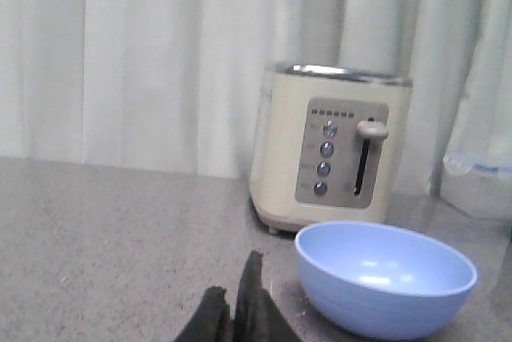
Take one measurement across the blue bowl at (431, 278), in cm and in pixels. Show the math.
True span ≈ 11.2 cm
Edge pixels: (298, 263), (464, 300)
Span in the image = √((464 - 298)² + (300 - 263)²) = 170 px
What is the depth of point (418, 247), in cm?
40.9
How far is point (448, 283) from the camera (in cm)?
36.9
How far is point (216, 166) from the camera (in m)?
0.772
